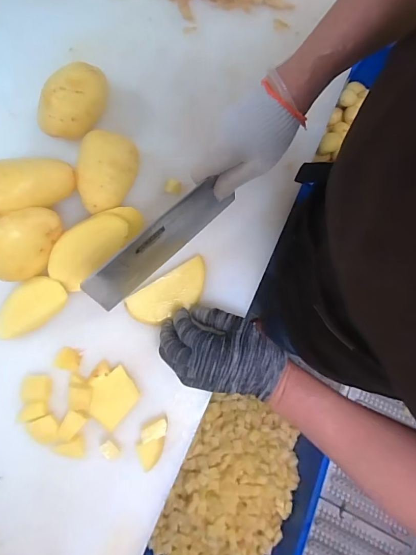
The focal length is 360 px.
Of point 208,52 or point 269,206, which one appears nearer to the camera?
point 269,206

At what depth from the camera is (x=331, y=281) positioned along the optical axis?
0.46 metres

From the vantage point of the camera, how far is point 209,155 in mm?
507

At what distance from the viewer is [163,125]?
507 mm

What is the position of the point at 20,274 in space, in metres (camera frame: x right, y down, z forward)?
(-0.225, -0.009, 0.424)

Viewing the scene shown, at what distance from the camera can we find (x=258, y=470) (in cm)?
114.9

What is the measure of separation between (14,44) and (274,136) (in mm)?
472

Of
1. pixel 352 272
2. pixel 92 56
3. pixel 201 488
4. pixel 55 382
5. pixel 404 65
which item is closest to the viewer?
pixel 404 65

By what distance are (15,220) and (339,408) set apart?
385 mm

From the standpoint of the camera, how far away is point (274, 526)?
1.16m

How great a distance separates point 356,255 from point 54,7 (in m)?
0.61

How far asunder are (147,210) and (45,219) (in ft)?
0.50

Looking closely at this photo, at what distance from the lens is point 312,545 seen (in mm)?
1351

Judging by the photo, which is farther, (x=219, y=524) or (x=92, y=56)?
(x=219, y=524)

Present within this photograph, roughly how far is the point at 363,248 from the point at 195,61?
1.405 feet

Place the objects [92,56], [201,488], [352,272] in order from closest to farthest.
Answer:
[352,272]
[92,56]
[201,488]

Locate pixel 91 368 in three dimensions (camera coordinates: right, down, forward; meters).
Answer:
(-0.140, 0.098, 0.447)

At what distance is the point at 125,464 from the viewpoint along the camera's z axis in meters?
0.46

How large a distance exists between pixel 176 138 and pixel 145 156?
0.06 meters

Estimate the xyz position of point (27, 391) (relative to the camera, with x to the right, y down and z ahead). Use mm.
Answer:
(-208, 121, 433)

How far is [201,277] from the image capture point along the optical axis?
46.2 centimetres

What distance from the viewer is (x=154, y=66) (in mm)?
525

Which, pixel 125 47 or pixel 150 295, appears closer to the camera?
pixel 150 295
